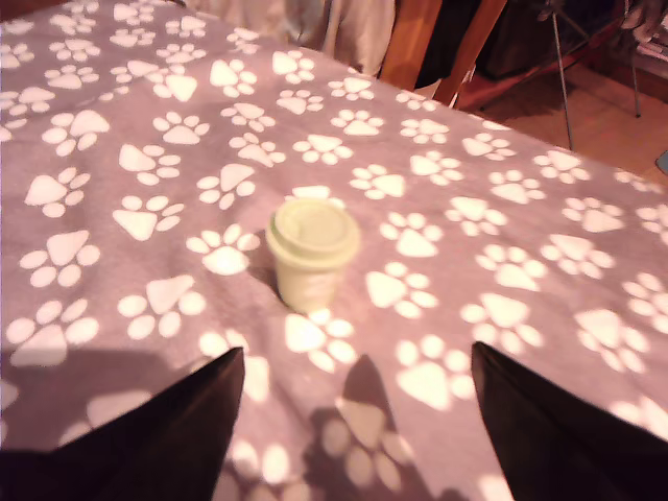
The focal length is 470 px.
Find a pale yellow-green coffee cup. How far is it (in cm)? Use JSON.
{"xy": [311, 234], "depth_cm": 17.6}
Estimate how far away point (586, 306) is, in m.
0.221
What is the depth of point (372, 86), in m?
0.350
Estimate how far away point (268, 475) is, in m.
0.154
